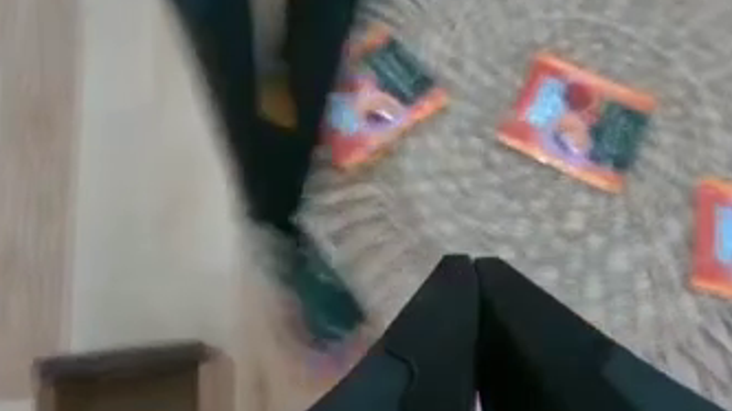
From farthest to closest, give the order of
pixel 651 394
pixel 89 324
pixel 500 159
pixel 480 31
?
pixel 480 31
pixel 500 159
pixel 89 324
pixel 651 394

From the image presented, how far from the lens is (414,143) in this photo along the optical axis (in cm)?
40.9

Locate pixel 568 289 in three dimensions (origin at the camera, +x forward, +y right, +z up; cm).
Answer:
(38.2, 10.9, -4.4)

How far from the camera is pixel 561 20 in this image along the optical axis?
0.441 meters

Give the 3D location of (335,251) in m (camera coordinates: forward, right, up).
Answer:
(0.387, -0.016, -0.024)

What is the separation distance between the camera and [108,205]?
39.7cm

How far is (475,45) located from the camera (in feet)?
1.422

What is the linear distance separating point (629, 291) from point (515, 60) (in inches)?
5.99

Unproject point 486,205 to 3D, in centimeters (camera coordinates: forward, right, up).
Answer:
(39.7, 6.8, 0.0)

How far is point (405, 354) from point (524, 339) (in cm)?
1.4

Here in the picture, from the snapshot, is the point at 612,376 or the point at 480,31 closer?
the point at 612,376

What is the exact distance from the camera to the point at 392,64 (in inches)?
16.64

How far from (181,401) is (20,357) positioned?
88mm

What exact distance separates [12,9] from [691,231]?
0.422 meters

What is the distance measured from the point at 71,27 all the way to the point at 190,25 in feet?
1.205

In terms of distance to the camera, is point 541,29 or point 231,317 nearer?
point 231,317

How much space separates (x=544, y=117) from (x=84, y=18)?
284mm

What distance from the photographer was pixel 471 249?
1.275 feet

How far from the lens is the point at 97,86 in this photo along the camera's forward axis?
42.1 cm

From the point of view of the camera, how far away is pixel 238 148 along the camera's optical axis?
113 millimetres

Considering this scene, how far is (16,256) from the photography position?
0.386 metres

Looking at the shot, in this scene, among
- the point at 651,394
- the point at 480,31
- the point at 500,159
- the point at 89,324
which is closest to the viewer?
the point at 651,394

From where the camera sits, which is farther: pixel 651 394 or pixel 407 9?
pixel 407 9
